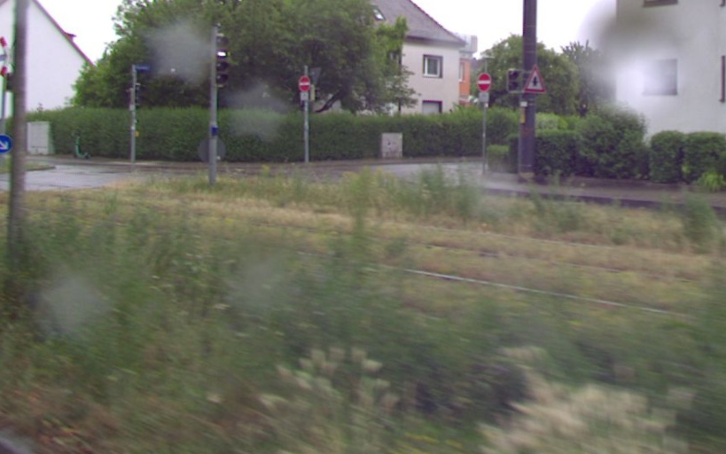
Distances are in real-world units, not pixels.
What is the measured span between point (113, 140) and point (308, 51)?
968cm

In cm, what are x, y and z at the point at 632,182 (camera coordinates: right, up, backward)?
(672, 102, -2148)

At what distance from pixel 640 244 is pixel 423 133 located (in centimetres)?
2801

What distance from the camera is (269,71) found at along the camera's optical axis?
124 feet

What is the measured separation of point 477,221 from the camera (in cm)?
1372

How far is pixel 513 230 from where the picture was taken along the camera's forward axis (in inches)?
504

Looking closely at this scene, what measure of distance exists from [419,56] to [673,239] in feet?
149

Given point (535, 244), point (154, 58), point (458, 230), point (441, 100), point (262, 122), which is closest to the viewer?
point (535, 244)

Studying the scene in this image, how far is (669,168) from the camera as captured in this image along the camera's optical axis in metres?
20.9

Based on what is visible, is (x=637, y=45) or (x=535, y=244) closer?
(x=535, y=244)

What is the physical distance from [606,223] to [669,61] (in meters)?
15.8

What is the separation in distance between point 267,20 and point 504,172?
14014mm

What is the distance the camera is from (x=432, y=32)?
5668 cm

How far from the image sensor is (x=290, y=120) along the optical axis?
1402 inches

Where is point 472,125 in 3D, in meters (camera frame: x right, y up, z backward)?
(5.12, 4.53, -40.65)

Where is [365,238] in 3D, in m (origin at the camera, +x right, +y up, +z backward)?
(0.07, -0.14, -11.85)

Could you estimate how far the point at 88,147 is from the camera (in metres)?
42.5

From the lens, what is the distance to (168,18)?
112 feet

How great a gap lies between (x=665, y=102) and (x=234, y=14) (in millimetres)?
17942

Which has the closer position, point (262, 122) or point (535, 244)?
point (535, 244)

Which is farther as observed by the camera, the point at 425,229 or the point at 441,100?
the point at 441,100

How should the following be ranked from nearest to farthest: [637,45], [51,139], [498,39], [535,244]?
[535,244]
[637,45]
[51,139]
[498,39]

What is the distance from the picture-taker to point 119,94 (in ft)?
134
